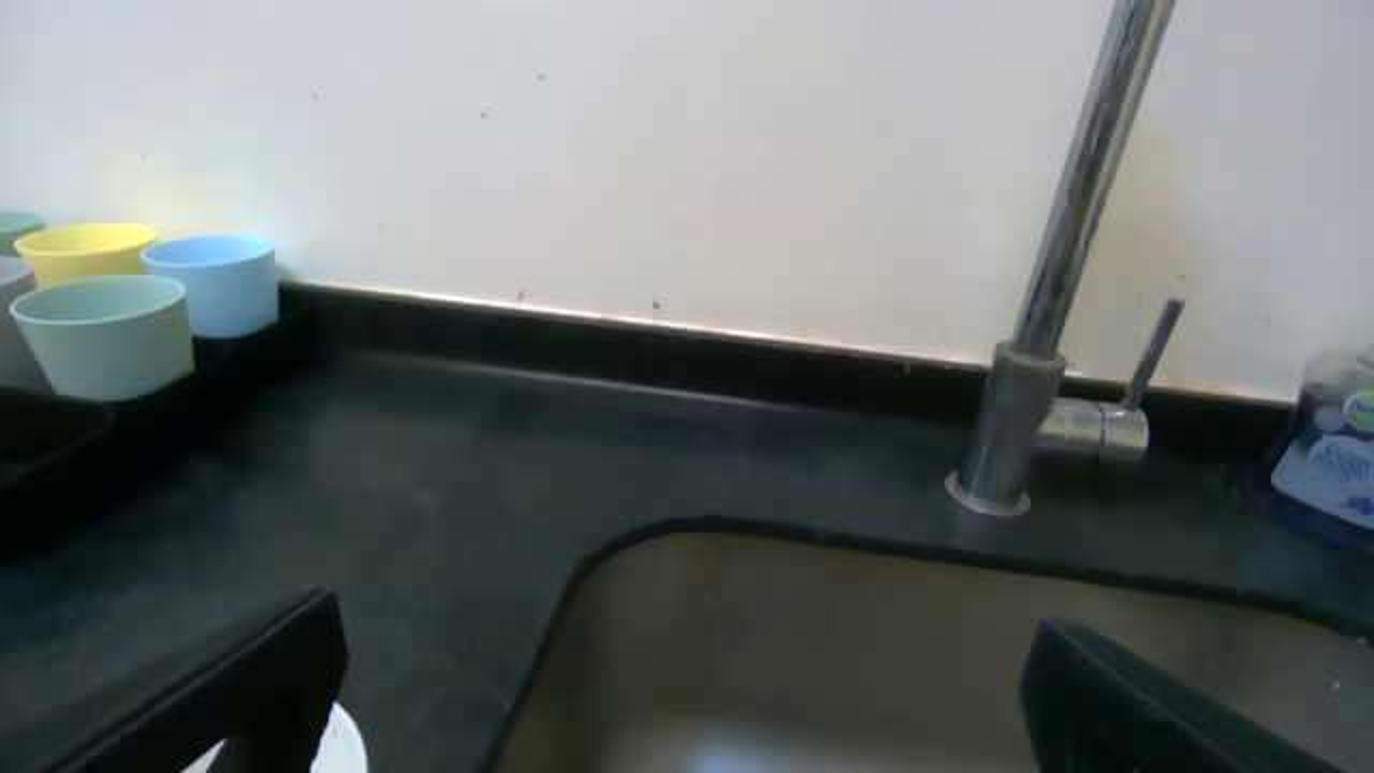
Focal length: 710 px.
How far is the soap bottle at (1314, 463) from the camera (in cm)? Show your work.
Physical span ≈ 10.5 cm
Opposite edges: (1314, 359), (1314, 531)
Apparent span = 531 - 359 = 172 px
Distance from the camera = focal length * physical span / apparent span = 710 * 10.5 / 172 = 43.3 cm
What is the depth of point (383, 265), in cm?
52.3
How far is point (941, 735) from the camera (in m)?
0.357
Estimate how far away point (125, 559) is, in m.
0.333
